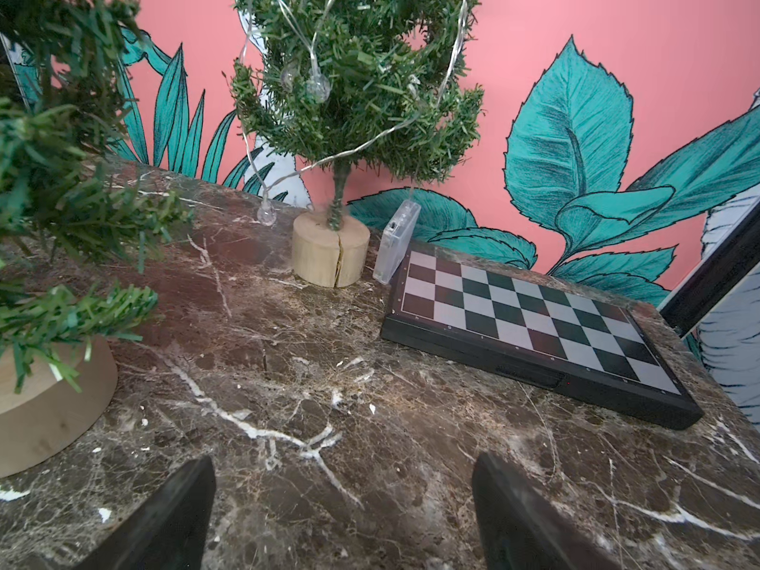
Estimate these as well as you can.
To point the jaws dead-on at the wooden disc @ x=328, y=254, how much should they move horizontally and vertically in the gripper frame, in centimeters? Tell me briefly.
Go 1.4 centimeters to the left and 3.6 centimeters down.
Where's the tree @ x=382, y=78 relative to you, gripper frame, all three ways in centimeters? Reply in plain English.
Approximately 2.7 centimeters to the right, 11.2 centimeters up and 18.5 centimeters forward.
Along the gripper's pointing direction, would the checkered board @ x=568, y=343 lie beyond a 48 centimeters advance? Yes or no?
no
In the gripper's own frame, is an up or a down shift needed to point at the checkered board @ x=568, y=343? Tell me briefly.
Go down.
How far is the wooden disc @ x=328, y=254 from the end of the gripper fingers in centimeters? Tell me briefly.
Around 27.9 centimeters to the wooden disc @ x=328, y=254.
